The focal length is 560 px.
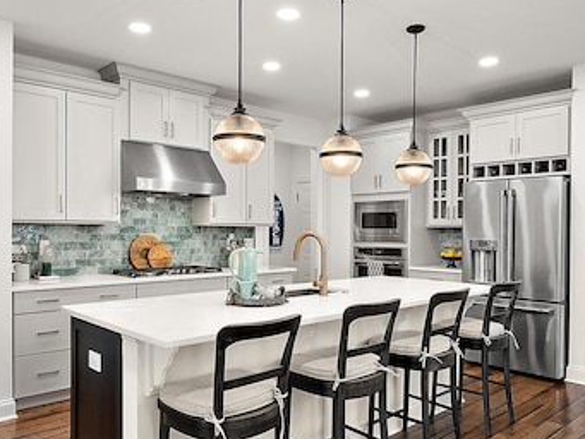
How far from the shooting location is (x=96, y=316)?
2.53 meters

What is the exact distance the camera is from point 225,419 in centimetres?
206

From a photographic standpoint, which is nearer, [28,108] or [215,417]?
[215,417]

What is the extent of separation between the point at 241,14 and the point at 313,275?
442cm

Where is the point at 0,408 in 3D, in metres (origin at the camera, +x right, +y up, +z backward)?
(-1.95, -1.27, -3.66)

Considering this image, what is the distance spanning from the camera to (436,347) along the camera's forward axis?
320cm

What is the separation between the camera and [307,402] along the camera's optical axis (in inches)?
119

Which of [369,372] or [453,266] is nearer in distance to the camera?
[369,372]

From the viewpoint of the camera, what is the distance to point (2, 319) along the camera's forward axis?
3.70 metres

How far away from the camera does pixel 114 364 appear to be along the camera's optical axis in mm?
2414

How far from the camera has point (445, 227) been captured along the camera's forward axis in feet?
20.6

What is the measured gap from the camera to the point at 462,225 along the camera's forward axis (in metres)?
5.72

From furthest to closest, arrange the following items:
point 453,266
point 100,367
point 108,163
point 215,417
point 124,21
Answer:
point 453,266 → point 108,163 → point 124,21 → point 100,367 → point 215,417

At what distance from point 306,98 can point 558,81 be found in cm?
246

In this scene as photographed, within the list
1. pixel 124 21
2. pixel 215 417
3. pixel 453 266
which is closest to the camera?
pixel 215 417

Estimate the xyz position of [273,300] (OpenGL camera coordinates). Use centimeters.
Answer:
(-10, -43, -291)

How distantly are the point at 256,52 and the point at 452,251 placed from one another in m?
3.12

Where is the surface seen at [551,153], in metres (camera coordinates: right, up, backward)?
(2.32, 0.59, -5.00)

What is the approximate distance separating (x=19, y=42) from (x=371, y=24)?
2.61m

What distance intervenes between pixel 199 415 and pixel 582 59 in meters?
4.26

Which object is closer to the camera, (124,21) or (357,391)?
(357,391)

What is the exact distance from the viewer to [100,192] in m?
4.63

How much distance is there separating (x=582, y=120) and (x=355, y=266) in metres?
2.94
